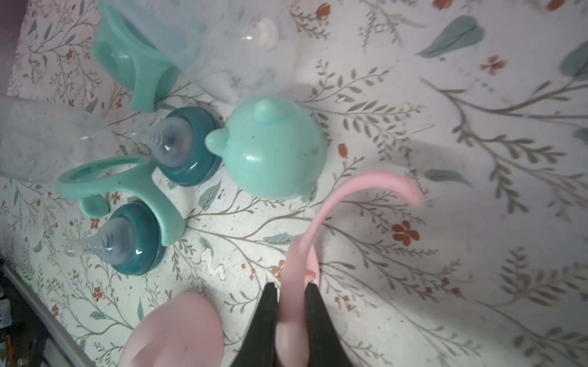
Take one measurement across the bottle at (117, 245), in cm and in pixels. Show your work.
Physical size ≈ 5.3 cm
Edges: (103, 225), (138, 275)
Size in the image = sqrt((138 - 103)^2 + (275 - 225)^2) = 61 px
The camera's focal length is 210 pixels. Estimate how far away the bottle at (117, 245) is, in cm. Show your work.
Depth = focal length * physical size / size in the image = 210 * 5.3 / 61 = 18.2 cm
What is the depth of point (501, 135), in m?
0.113
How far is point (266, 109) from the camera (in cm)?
10.6
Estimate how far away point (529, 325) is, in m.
0.104
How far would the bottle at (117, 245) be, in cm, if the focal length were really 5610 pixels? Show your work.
Depth = focal length * physical size / size in the image = 5610 * 5.3 / 61 = 487.4 cm
